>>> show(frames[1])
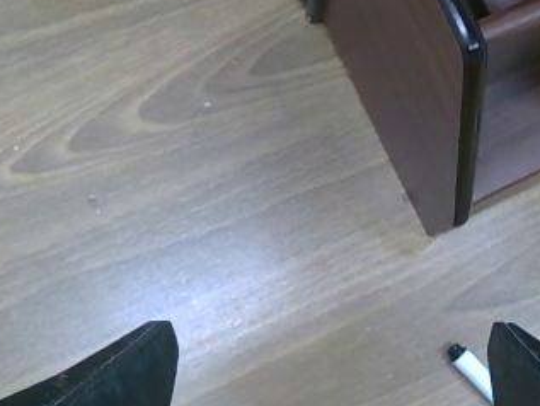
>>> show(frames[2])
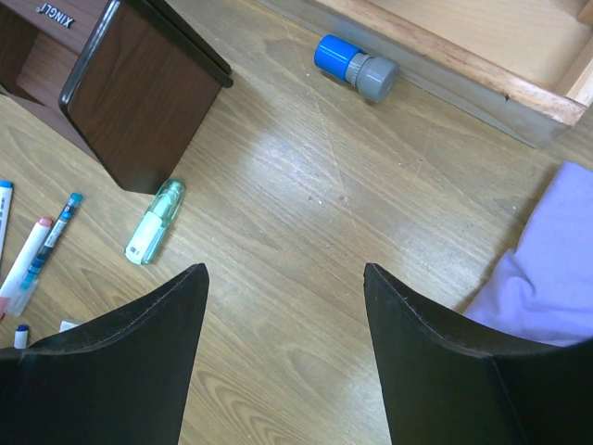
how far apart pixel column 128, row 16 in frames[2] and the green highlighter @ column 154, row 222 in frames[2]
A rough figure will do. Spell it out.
seventeen centimetres
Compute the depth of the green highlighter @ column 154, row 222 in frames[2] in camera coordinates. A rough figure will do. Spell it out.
thirty-three centimetres
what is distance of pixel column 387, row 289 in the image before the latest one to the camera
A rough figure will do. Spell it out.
thirty-two centimetres
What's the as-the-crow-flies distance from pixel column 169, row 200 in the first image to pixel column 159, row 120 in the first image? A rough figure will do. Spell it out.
four centimetres
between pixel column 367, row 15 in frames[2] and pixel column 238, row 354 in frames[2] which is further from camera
pixel column 238, row 354 in frames[2]
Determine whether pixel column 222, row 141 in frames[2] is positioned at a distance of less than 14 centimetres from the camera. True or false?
false
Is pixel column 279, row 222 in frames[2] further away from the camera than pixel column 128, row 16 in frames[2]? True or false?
true
